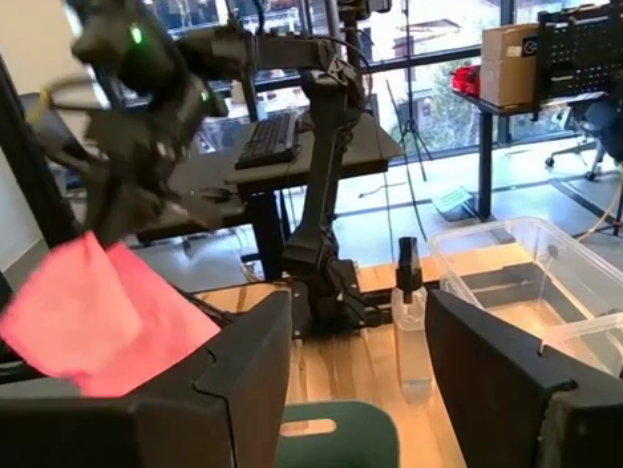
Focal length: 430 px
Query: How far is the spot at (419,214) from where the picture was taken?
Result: About 115.5 in from the camera.
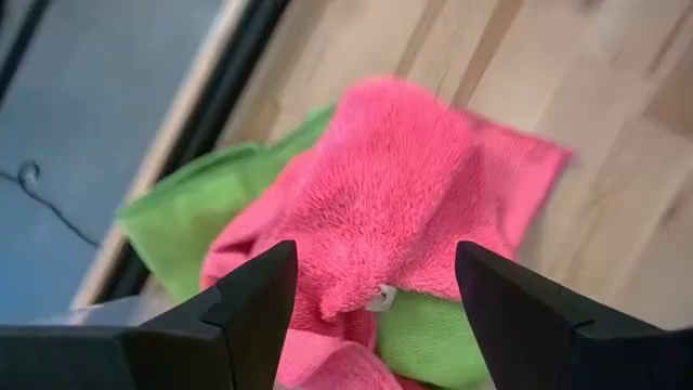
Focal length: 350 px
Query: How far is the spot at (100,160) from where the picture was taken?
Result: About 47.8 in from the camera.
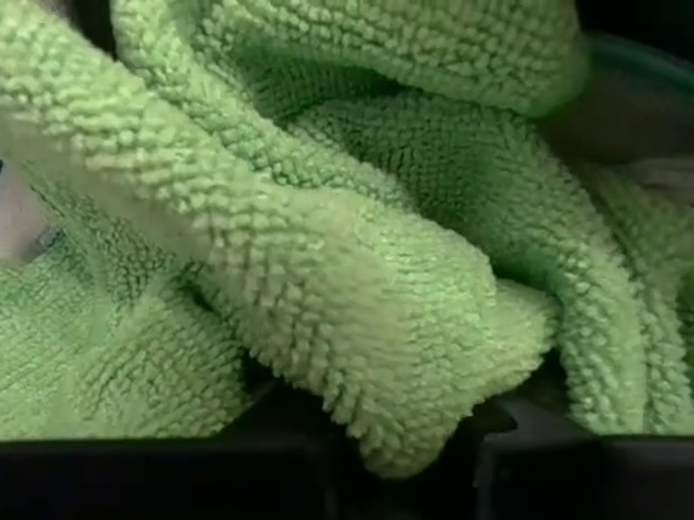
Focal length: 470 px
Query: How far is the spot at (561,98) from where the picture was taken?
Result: About 3.6 in from the camera.
